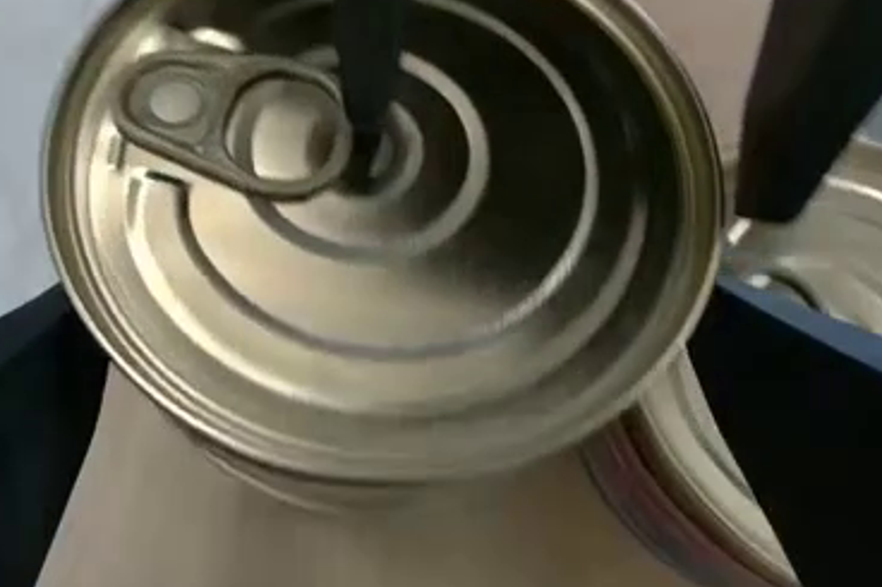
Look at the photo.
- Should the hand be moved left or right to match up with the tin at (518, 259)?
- right
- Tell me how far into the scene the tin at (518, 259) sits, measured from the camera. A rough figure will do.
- 11 centimeters
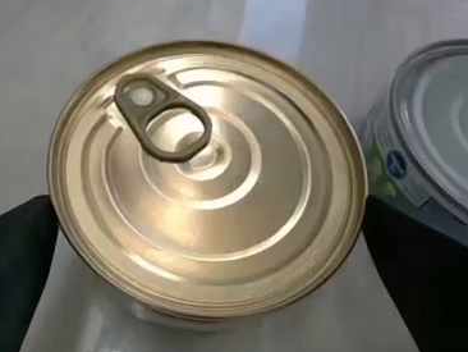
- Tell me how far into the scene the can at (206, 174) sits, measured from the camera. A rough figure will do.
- 10 centimeters
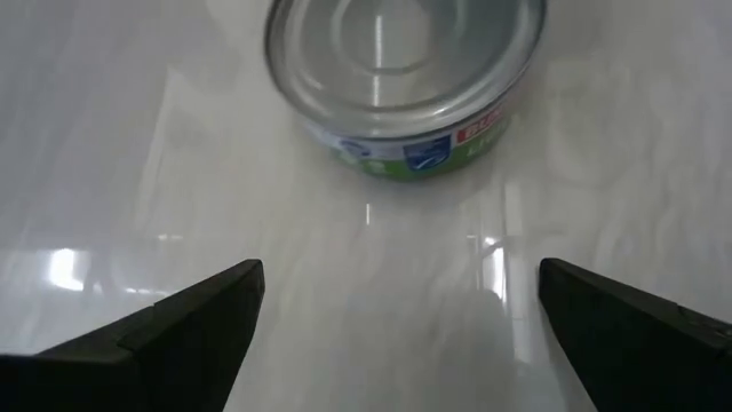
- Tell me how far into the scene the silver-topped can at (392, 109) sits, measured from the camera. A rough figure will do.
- 10 centimeters
